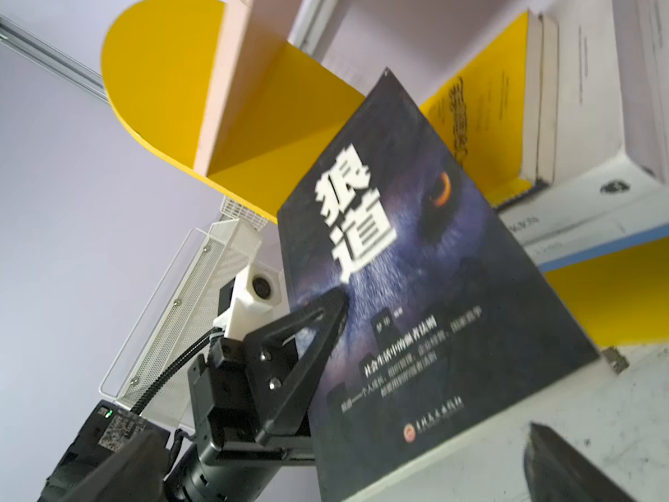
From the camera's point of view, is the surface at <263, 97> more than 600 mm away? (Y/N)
N

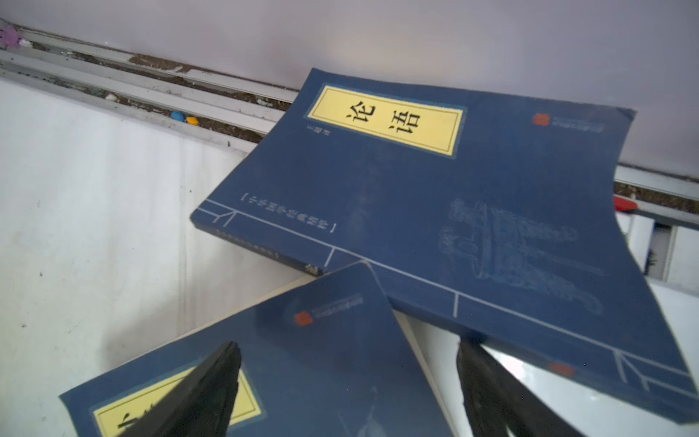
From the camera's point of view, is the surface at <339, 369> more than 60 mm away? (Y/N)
Y

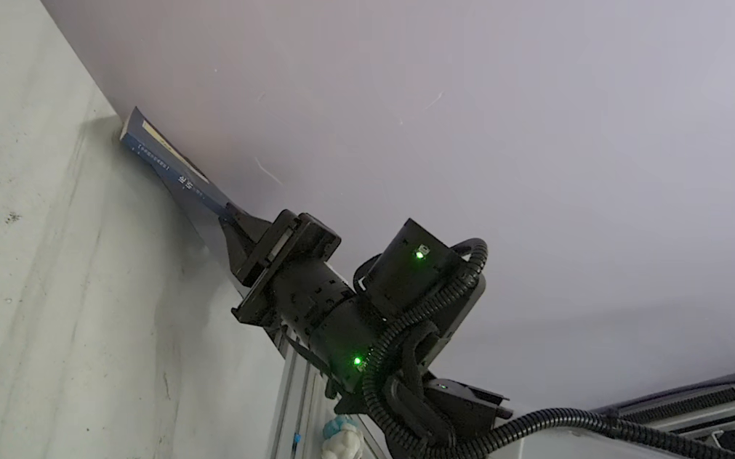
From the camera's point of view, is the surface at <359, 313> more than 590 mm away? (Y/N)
N

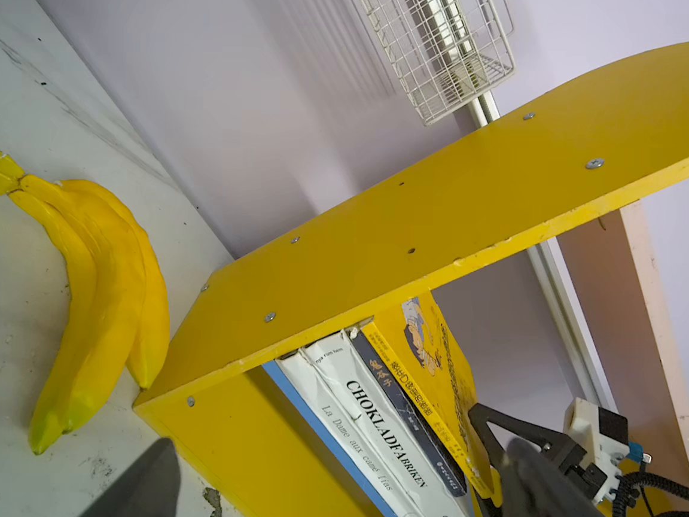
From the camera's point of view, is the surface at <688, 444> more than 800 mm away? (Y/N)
N

